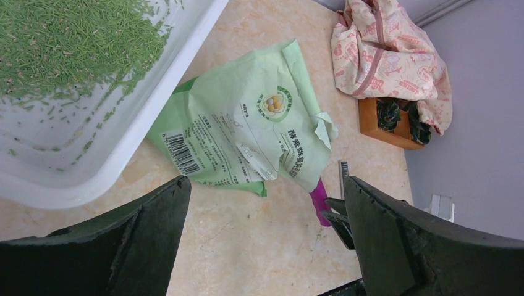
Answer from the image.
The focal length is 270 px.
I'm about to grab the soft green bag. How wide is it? 208 mm
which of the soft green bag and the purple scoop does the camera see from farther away the purple scoop
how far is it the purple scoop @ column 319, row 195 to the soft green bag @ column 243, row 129 193 mm
